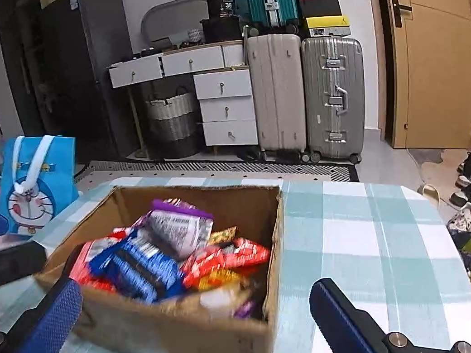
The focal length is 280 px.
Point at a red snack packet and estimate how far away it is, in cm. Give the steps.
Pixel: (244, 253)
Edge pixels: (183, 273), (260, 245)
Apparent span = sqrt((260 - 183)^2 + (273 - 245)^2) = 82 px
Actual span: about 6.0 cm
Distance from the camera = focal length * actual span / apparent span = 280 * 6.0 / 82 = 20.5 cm
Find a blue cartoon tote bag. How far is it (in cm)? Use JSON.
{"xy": [36, 187], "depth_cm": 56.3}
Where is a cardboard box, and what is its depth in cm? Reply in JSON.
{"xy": [229, 350], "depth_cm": 15.6}
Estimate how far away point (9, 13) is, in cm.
172.5
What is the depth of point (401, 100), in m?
1.373
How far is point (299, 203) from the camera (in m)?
0.413
